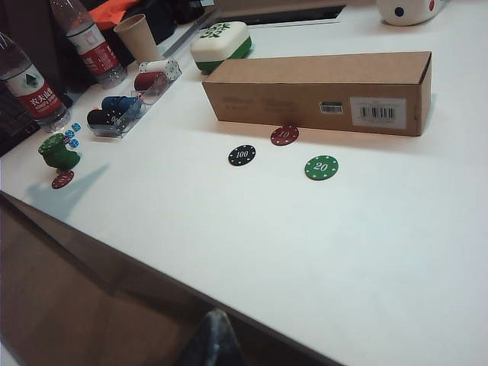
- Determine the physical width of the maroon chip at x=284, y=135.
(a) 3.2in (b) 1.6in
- b
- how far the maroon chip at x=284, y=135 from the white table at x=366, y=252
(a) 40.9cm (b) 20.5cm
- b
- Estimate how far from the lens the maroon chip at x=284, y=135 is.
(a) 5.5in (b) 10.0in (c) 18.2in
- c
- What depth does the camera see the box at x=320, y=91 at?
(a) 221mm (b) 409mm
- b
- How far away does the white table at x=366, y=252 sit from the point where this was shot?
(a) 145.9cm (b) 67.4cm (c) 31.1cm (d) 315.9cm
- c
